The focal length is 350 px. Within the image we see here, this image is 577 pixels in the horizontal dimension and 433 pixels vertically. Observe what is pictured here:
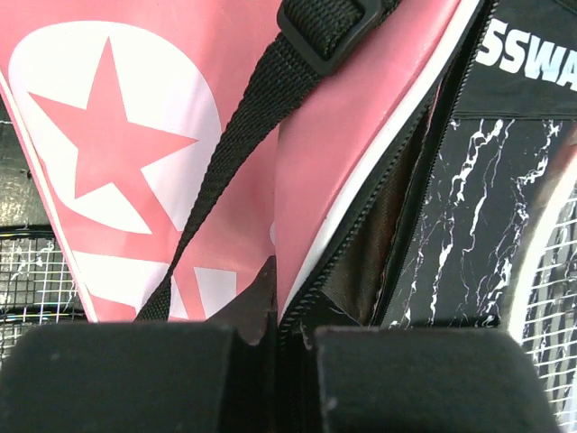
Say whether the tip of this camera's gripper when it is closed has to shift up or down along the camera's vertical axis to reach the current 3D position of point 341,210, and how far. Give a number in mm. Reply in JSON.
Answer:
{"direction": "up", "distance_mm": 21}

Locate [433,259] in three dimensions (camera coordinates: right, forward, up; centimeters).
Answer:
(16.3, 39.9, -4.5)

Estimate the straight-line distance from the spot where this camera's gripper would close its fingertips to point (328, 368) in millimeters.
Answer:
117

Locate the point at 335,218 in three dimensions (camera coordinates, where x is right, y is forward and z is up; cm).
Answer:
(1.0, 7.3, 0.0)

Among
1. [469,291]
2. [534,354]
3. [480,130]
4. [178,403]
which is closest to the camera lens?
[178,403]

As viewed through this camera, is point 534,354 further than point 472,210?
Yes

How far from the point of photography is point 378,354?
3.2cm

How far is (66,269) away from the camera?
243mm

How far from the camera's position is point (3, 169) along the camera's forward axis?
0.221 meters

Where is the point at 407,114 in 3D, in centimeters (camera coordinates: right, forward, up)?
(2.3, 6.8, 2.1)

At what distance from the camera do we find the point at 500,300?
18.39 inches

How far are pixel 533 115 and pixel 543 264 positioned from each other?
0.212m

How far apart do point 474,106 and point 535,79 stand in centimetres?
10.8

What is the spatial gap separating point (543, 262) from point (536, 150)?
0.162m

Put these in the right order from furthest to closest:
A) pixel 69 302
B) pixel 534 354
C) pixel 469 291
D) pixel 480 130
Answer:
pixel 534 354
pixel 469 291
pixel 480 130
pixel 69 302

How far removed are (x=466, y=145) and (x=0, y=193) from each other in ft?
1.396

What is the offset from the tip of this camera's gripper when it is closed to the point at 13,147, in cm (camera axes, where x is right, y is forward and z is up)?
(-17.5, 7.2, 6.5)

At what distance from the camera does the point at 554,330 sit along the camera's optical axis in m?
0.539

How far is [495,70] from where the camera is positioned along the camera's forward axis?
0.388 m

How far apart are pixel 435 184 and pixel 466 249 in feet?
0.327

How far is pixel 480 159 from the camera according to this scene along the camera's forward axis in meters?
0.406

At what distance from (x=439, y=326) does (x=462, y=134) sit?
0.740 ft

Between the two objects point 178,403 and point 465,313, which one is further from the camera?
point 465,313

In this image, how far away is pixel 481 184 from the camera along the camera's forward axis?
41.3 cm

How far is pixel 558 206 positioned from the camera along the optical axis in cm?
48.8

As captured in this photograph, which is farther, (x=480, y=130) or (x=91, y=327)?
(x=480, y=130)

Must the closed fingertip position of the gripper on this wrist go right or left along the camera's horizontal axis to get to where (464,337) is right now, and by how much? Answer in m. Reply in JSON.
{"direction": "right", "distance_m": 0.019}
